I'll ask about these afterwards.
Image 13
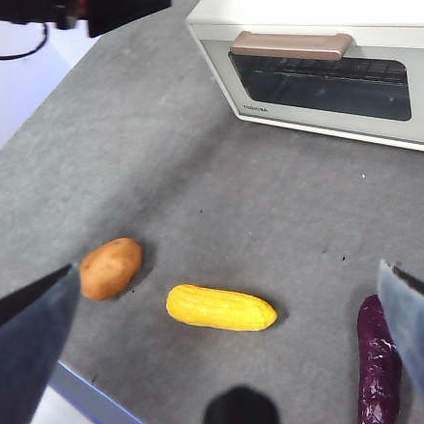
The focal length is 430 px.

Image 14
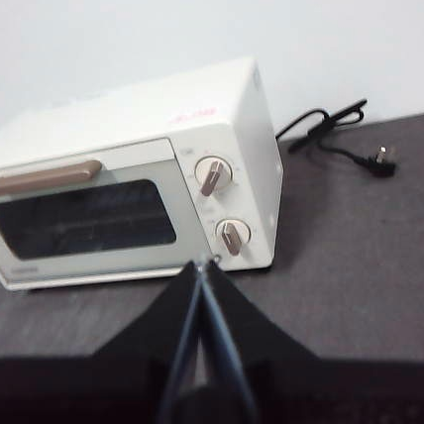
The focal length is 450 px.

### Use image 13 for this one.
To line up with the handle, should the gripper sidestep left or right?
right

